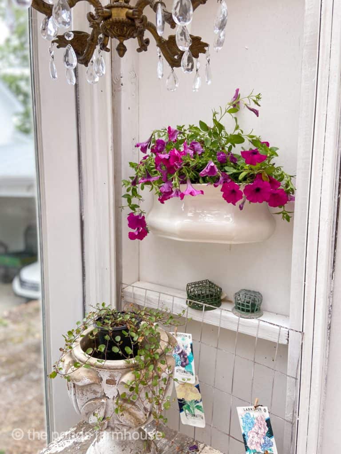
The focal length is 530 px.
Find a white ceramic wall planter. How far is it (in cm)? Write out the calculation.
Location: (210, 219)
Endpoints: (148, 215), (274, 223)
Apparent size = √((274 − 148)² + (223 − 215)²) = 126 px
Actual size ≈ 28.3 cm
Distance = focal length × actual size / apparent size = 530 × 28.3 / 126 = 119.0 cm
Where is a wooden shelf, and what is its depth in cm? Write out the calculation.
Location: (210, 317)
Endpoints: (121, 287), (288, 334)
Apparent size = √((288 − 121)² + (334 − 287)²) = 173 px
Actual size ≈ 42.1 cm
Distance = focal length × actual size / apparent size = 530 × 42.1 / 173 = 129.0 cm
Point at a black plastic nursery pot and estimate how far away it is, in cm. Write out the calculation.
Location: (115, 341)
Endpoints: (95, 337), (138, 346)
Apparent size = √((138 − 95)² + (346 − 337)²) = 44 px
Actual size ≈ 9.6 cm
Distance = focal length × actual size / apparent size = 530 × 9.6 / 44 = 115.6 cm
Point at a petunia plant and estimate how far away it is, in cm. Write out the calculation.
Location: (208, 166)
Endpoints: (123, 180), (277, 155)
Apparent size = √((277 − 123)² + (180 − 155)²) = 156 px
Actual size ≈ 34.2 cm
Distance = focal length × actual size / apparent size = 530 × 34.2 / 156 = 116.2 cm
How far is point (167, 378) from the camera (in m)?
1.144
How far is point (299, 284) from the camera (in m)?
1.149
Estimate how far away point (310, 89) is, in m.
1.088
